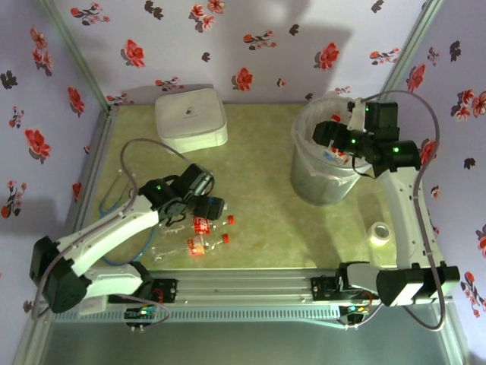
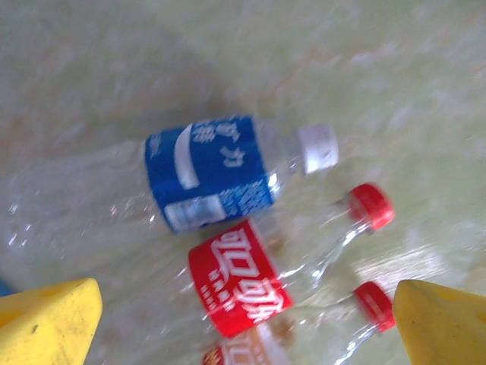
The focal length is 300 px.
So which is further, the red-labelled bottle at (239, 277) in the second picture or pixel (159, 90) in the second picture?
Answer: pixel (159, 90) in the second picture
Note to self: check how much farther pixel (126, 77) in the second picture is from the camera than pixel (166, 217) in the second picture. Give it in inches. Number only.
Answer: 2.1
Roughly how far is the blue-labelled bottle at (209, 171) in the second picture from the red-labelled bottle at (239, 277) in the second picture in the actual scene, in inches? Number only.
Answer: 2.4
